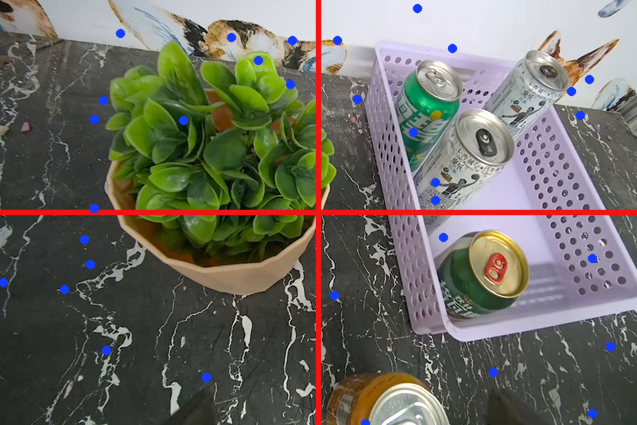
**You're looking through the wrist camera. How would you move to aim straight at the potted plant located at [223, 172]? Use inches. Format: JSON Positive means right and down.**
{"right_in": -3.0, "down_in": -1.9}

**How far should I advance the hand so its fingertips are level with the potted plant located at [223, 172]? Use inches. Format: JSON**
{"answer_in": 3.9}

